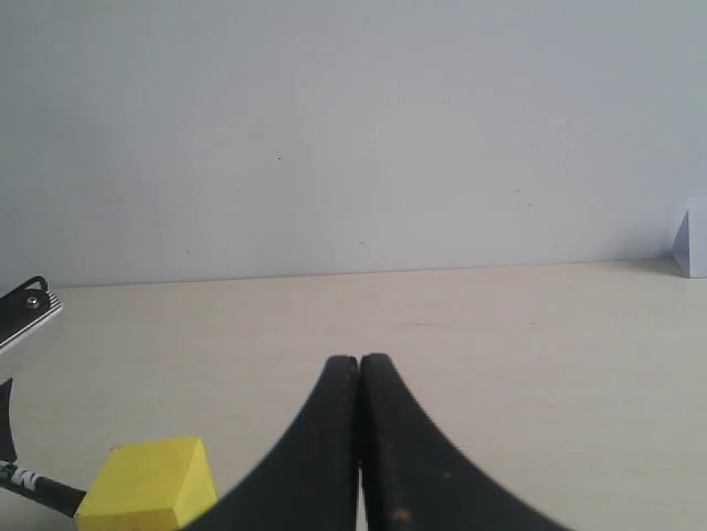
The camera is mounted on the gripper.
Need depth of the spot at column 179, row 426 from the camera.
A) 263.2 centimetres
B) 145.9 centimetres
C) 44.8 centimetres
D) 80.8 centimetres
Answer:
C
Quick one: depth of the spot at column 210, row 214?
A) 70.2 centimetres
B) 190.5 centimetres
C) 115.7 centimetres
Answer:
A
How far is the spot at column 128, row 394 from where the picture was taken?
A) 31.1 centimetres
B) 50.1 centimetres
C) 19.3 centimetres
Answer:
B
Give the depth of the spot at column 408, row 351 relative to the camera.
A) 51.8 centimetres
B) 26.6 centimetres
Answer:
A
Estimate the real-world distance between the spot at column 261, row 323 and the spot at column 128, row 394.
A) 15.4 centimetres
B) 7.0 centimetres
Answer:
A
